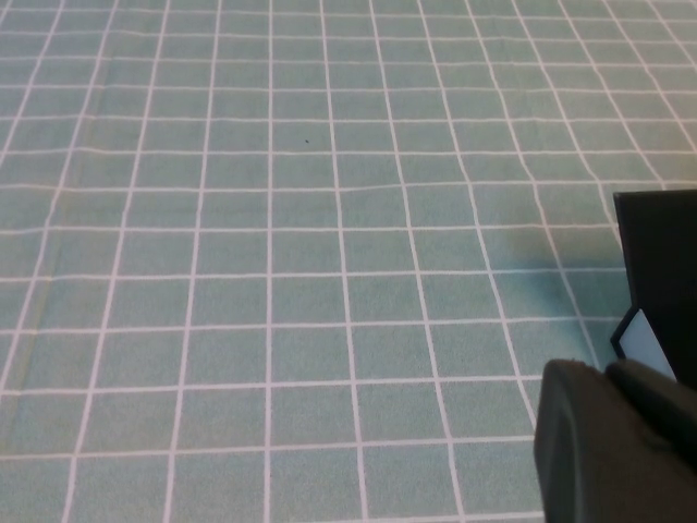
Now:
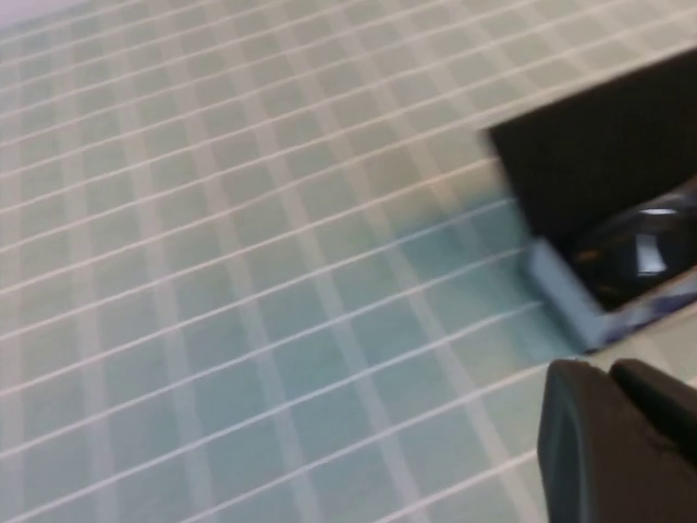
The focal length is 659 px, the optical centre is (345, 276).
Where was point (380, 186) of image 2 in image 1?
[495, 215]
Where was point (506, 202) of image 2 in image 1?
[615, 271]
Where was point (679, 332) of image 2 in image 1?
out of view
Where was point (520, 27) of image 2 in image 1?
[662, 115]
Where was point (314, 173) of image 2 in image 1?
[435, 182]
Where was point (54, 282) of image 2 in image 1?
[172, 200]
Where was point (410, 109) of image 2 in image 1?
[540, 154]
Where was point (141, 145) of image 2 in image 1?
[280, 104]
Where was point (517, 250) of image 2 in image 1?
[615, 318]
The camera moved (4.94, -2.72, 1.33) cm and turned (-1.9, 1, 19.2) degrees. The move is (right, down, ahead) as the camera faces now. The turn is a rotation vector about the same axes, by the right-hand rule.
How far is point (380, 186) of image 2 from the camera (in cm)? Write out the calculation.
Match in image 1: (495, 215)
Lens distortion: small
With the camera's turn undone = (495, 215) rotated by (1.9, -1, -19.2) degrees = (452, 149)
Disparity in x = 452 - 380 = 72 px
Pixels from centre = 452 - 345 = 107 px
Depth = (focal length * move right - pixels from centre * move ahead) / disparity = (659 * 4.94 - 107 * 1.33) / 72 = (3255.46 - 142.31) / 72 = 3113.15 / 72 = 43.2 cm
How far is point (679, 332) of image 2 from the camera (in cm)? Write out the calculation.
Match in image 1: out of view, so can't triangulate
Estimated depth ~ 34.9 cm
